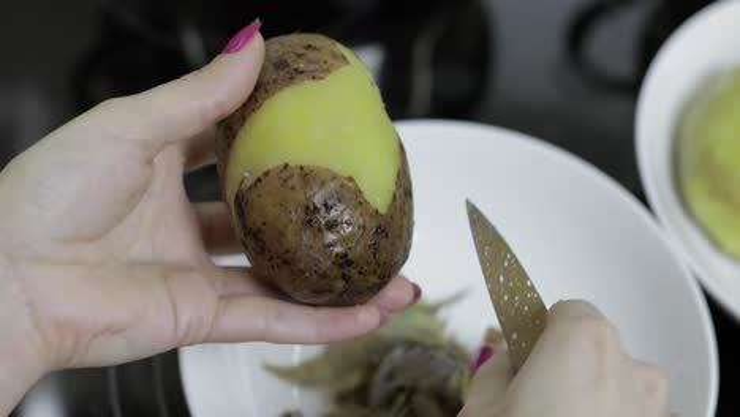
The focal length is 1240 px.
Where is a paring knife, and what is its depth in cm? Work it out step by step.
Pixel: (508, 288)
Opposite edges: (470, 201), (530, 351)
Apparent size = √((530 - 470)² + (351 - 201)²) = 162 px
Real size ≈ 6.3 cm
Depth = focal length × real size / apparent size = 1240 × 6.3 / 162 = 48.2 cm
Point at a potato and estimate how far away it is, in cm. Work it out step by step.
Pixel: (318, 176)
Opposite edges: (293, 37), (340, 302)
Apparent size = √((340 - 293)² + (302 - 37)²) = 269 px
Real size ≈ 10.2 cm
Depth = focal length × real size / apparent size = 1240 × 10.2 / 269 = 47.0 cm
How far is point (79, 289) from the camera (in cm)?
46.8
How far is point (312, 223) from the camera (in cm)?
45.8
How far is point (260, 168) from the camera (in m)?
0.465
